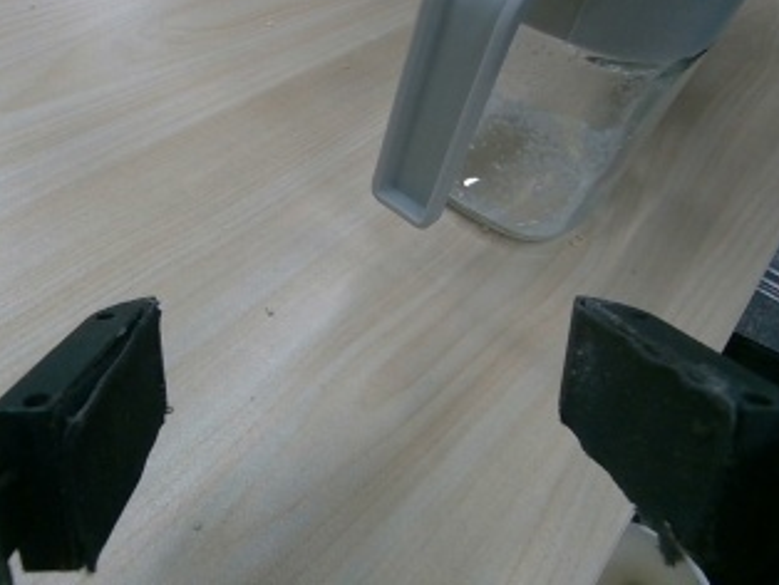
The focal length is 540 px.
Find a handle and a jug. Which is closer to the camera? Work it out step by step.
Handle: at (467, 18), depth ≈ 11.8 cm
Jug: at (549, 70), depth ≈ 14.2 cm
Comparison: 11.8 < 14.2
Answer: handle
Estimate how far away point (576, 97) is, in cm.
14.4
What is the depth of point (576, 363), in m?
0.09
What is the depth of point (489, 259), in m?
0.18
